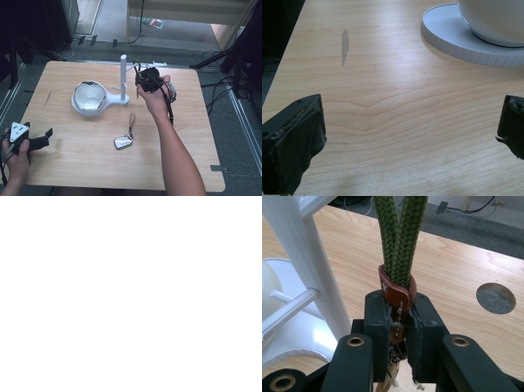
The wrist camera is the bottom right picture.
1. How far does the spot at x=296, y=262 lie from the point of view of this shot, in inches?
Depth: 4.5 inches.
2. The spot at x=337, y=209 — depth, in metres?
It's 0.400 metres away.
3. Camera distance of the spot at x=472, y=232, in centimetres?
131.8 centimetres, roughly.
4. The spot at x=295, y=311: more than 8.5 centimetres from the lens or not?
Yep.
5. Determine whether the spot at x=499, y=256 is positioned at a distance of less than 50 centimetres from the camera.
Yep.
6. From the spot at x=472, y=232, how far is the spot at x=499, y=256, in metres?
Roughly 1.083 metres in a straight line.
